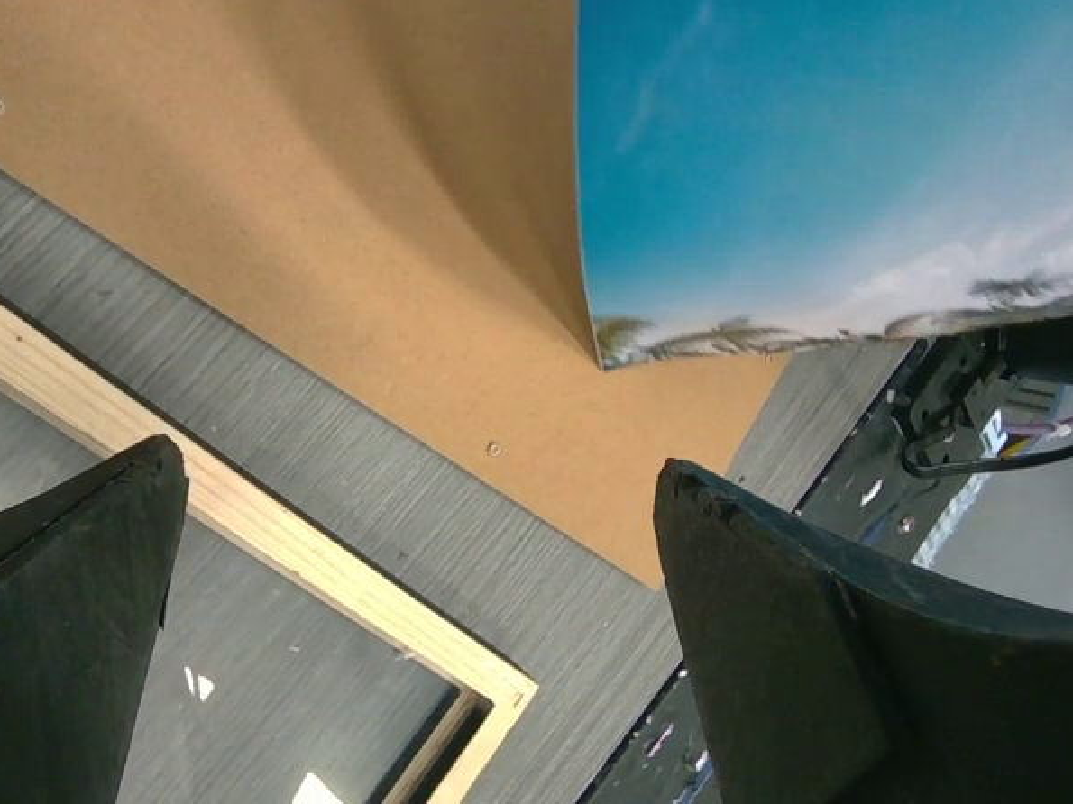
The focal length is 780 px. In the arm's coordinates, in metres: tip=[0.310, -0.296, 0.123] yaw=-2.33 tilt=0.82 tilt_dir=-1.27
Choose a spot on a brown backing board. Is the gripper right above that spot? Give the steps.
Brown backing board: pixel (287, 101)
Where the gripper would land: (260, 376)
Gap right in the picture ≈ 0.009 m
Gap up in the picture ≈ 0.082 m
Picture right, in the arm's axes = (cos(yaw), sin(yaw)) = (cos(-2.33), sin(-2.33)) = (-0.688, -0.725)
Picture up, in the arm's axes = (-sin(yaw), cos(yaw)) = (0.725, -0.688)
Move = gap right × picture right + gap up × picture up = 0.009 × (-0.688, -0.725) + 0.082 × (0.725, -0.688) = (0.053, -0.063) m
New position = tip + move = (0.310, -0.296) + (0.053, -0.063) = (0.363, -0.359) m
Distance to move = √(0.053² + (-0.063)²) = 0.082 m
Lined up (within 0.02 m)? 0.082 ≥ 0.02, so no
